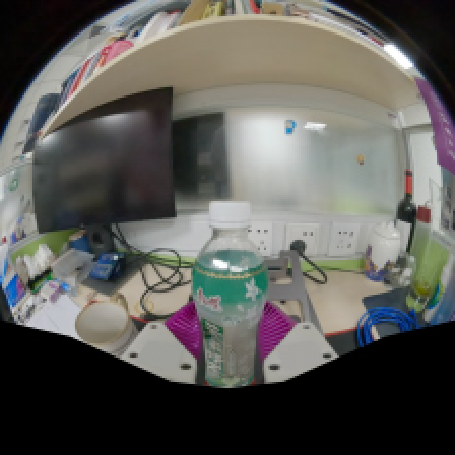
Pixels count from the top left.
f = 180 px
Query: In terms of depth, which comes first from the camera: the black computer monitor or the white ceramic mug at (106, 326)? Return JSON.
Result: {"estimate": "white ceramic mug"}
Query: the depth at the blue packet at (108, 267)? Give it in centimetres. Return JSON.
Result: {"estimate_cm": 36.9}
